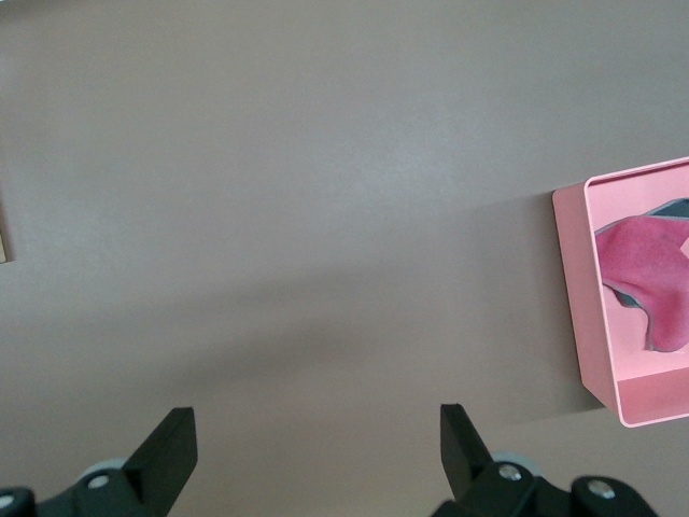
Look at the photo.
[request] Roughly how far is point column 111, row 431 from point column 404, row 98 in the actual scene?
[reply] I'd say 65.9 cm.
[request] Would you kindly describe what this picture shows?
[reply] A plain grey surface is seen from above, with a pink bin holding fabric at the right, dark gripper fingers along the bottom, and a small piece of a pale object at the left edge.
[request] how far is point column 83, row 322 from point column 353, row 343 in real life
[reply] I get 40.3 cm.
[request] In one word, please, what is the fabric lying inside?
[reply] Bin.
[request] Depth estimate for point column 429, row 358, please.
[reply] I'd say 61.7 cm.
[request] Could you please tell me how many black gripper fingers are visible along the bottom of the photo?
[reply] Two gripper fingers.
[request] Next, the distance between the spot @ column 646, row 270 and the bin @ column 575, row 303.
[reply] Best guess: 10.7 cm.
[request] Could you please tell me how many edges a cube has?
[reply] Twelve edges.
